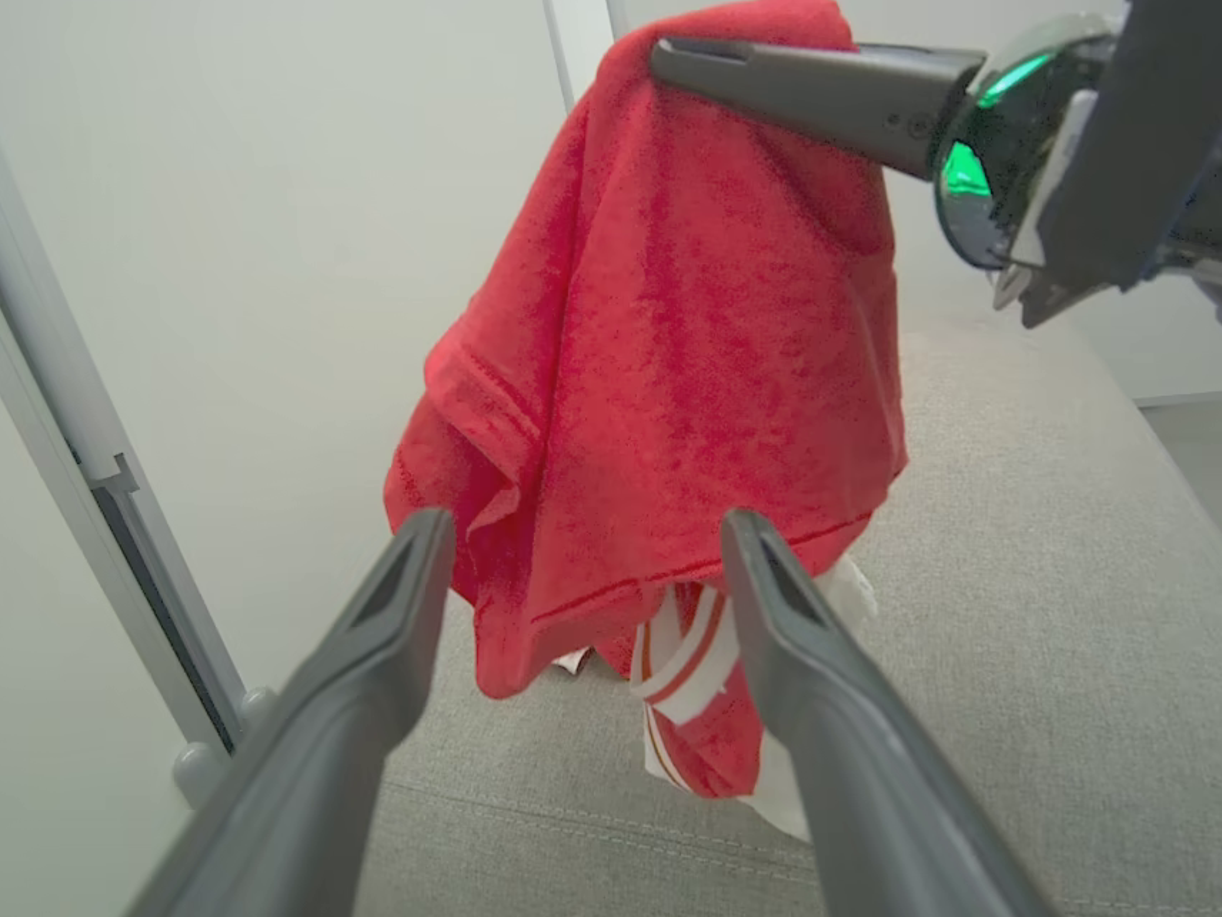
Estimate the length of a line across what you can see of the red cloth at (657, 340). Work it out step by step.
Physical size ≈ 12.9 cm
Edge pixels: (427, 391), (894, 288)
Size in the image = √((894 − 427)² + (391 − 288)²) = 478 px
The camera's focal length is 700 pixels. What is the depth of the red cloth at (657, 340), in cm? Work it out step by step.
Distance from the camera = focal length × physical size ÷ size in the image = 700 × 12.9 ÷ 478 = 18.9 cm
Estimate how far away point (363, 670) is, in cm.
7.6
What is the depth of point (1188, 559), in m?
0.367
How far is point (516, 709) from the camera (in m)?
0.387
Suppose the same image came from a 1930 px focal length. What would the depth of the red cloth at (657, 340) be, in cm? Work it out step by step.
Distance from the camera = focal length × physical size ÷ size in the image = 1930 × 12.9 ÷ 478 = 52.1 cm
